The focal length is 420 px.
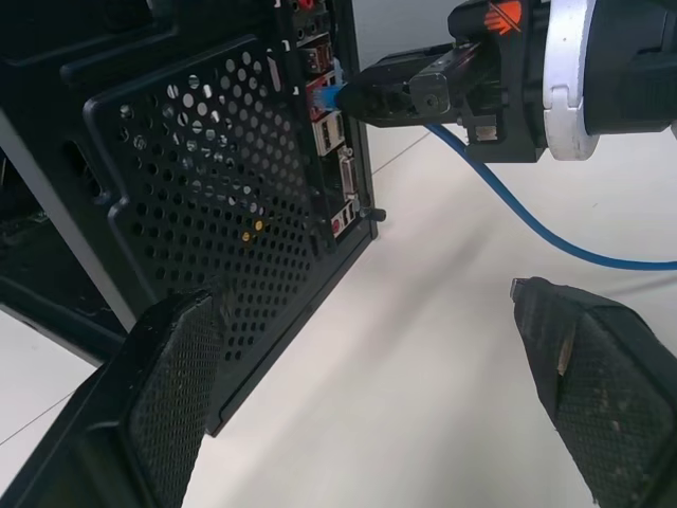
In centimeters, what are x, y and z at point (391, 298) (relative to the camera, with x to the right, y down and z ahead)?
(3.6, 2.8, 27.8)

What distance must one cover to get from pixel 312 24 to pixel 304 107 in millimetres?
42

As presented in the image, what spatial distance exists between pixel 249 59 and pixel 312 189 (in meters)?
0.083

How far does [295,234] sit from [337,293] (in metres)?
0.066

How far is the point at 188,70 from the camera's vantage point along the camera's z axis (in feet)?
0.531

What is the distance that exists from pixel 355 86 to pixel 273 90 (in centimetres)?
4.0

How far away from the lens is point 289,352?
255 millimetres

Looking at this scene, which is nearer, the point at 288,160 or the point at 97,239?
the point at 97,239

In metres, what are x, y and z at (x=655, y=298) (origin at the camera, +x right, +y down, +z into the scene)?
(0.182, 0.024, 0.237)

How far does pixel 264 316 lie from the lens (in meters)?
0.233

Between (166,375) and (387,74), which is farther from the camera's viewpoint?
(387,74)

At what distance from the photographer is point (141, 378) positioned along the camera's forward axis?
62mm

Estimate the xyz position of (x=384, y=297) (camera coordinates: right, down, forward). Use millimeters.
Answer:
(31, 28, 280)

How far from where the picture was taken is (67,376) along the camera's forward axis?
0.871ft

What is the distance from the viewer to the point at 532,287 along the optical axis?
0.093 metres

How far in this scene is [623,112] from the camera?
128 mm

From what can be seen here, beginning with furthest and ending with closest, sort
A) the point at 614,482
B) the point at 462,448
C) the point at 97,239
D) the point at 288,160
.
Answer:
the point at 288,160
the point at 462,448
the point at 97,239
the point at 614,482

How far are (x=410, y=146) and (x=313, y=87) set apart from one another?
0.241 meters

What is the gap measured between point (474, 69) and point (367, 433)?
16.7cm

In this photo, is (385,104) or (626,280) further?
(626,280)

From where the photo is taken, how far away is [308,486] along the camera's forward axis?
0.189 m

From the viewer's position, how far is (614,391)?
65 millimetres

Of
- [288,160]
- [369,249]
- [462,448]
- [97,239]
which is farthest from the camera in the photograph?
[369,249]
